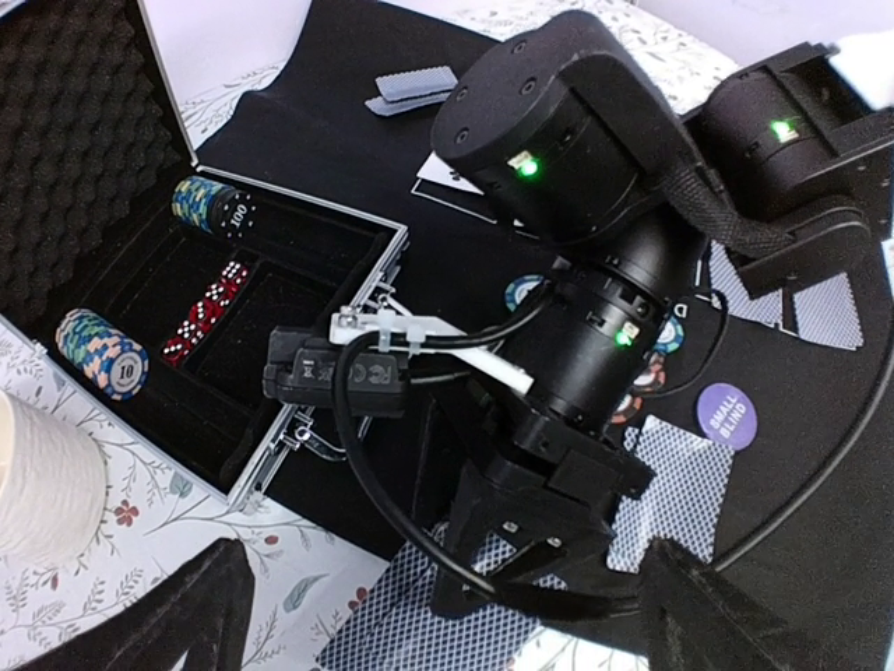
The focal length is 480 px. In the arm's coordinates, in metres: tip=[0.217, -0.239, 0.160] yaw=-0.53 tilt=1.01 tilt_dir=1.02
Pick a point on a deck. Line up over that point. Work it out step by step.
Deck: pixel (407, 615)
Spot straight below the gripper: (438, 587)
Gap right in the picture ≈ -0.015 m
Gap up in the picture ≈ -0.016 m
Picture right, in the arm's axes = (cos(yaw), sin(yaw)) = (cos(-0.53), sin(-0.53)) = (0.863, -0.506)
Picture up, in the arm's axes = (-sin(yaw), cos(yaw)) = (0.506, 0.863)
Move = gap right * picture right + gap up * picture up = -0.015 * (0.863, -0.506) + (-0.016) * (0.506, 0.863) = (-0.021, -0.006) m
Target = tip + move = (0.217, -0.239) + (-0.021, -0.006) = (0.196, -0.245) m
Distance to move = sqrt((-0.021)^2 + (-0.006)^2) = 0.022 m
Already lined up (within 0.02 m)? 0.022 >= 0.02, so no
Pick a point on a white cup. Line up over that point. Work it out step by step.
White cup: pixel (42, 482)
Spot straight below the gripper: (438, 587)
Gap right in the picture ≈ -0.216 m
Gap up in the picture ≈ 0.023 m
Picture right, in the arm's axes = (cos(yaw), sin(yaw)) = (cos(-0.53), sin(-0.53)) = (0.863, -0.506)
Picture up, in the arm's axes = (-sin(yaw), cos(yaw)) = (0.506, 0.863)
Move = gap right * picture right + gap up * picture up = -0.216 * (0.863, -0.506) + 0.023 * (0.506, 0.863) = (-0.175, 0.129) m
Target = tip + move = (0.217, -0.239) + (-0.175, 0.129) = (0.042, -0.110) m
Distance to move = sqrt((-0.175)^2 + 0.129^2) = 0.217 m
Already lined up (within 0.02 m)? 0.217 >= 0.02, so no
